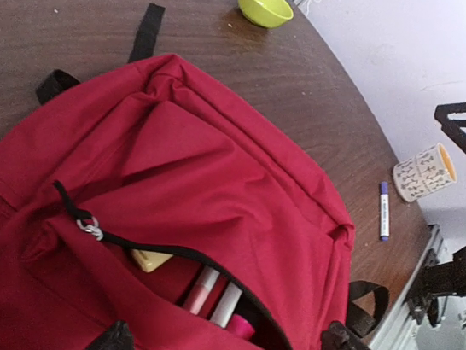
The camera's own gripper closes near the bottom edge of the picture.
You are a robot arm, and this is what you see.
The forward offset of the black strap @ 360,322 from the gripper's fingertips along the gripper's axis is 125 millimeters.
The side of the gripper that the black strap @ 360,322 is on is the right.
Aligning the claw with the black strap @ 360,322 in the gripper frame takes 148 millimeters to the right and 158 millimeters down.
